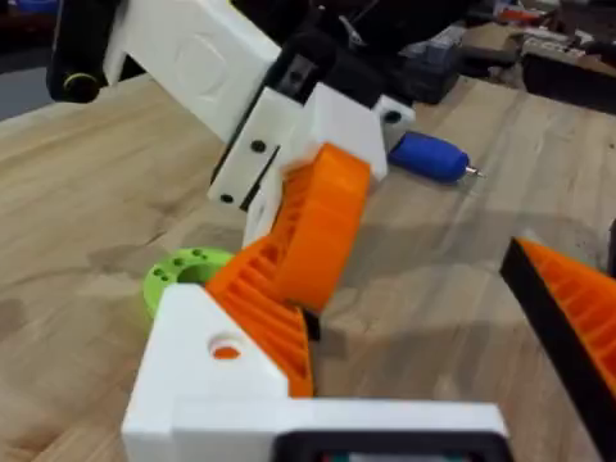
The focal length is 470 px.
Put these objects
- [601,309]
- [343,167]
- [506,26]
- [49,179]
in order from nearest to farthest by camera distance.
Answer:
[601,309], [343,167], [49,179], [506,26]

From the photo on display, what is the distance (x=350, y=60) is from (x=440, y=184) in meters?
0.405

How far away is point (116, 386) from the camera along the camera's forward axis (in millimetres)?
309

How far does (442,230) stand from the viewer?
0.507 m

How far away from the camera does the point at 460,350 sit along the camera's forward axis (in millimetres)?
378

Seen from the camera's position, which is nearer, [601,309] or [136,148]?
[601,309]

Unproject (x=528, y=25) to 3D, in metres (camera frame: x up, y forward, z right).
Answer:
(0.888, 2.076, 0.947)

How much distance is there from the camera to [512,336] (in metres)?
0.397

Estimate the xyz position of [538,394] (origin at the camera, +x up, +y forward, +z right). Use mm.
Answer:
(-121, 354, 170)

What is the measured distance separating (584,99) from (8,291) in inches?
70.14

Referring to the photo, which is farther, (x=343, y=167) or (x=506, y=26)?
(x=506, y=26)

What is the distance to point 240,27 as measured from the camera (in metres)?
0.224

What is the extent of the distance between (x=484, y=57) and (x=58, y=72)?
4.942ft

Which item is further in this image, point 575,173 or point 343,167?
point 575,173

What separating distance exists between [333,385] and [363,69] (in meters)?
0.221

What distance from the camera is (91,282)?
0.382m

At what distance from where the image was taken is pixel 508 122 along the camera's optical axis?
772 millimetres

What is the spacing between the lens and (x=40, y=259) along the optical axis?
394 millimetres

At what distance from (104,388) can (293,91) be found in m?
0.232

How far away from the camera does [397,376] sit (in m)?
0.349

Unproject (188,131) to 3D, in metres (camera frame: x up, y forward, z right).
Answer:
(0.133, 0.619, -0.161)

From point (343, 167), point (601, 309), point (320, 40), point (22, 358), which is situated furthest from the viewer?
point (22, 358)

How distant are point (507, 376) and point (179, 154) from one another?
423mm
